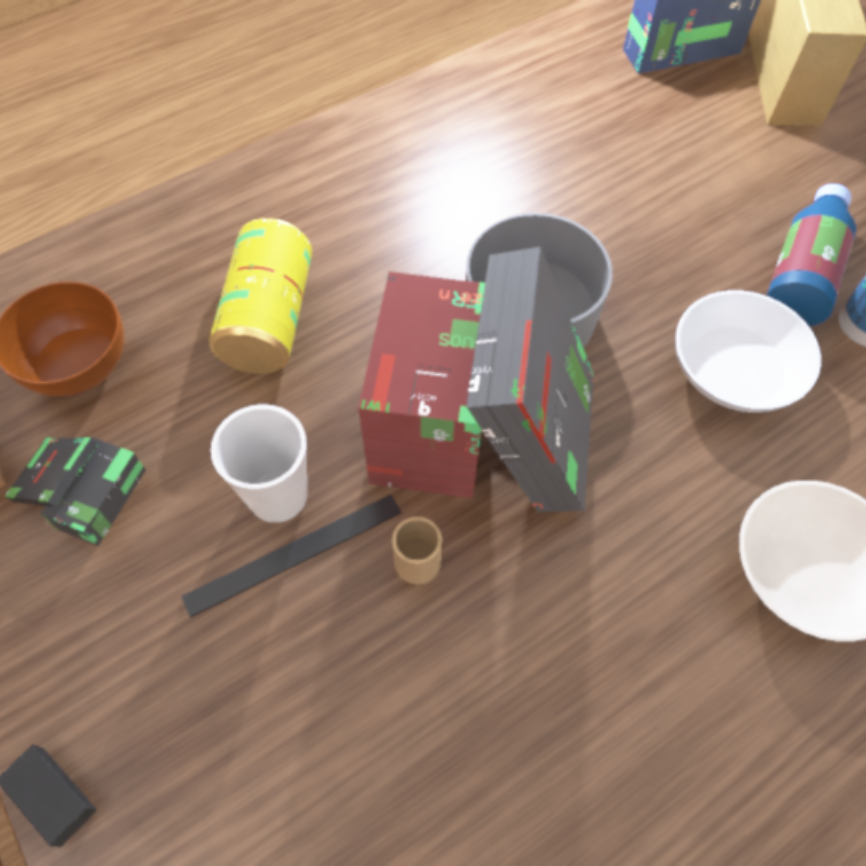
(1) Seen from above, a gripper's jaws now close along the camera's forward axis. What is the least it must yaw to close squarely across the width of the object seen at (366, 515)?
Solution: 29 deg.
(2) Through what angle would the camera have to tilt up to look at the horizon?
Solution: 61 deg.
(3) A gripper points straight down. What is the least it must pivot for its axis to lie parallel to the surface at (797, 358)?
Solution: 40 deg.
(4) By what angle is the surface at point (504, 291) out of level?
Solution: 23 deg.
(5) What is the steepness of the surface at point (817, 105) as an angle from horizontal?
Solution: 90 deg.
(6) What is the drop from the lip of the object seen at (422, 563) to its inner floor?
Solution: 0.041 meters.
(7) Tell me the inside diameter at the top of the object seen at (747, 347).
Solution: 0.114 meters.
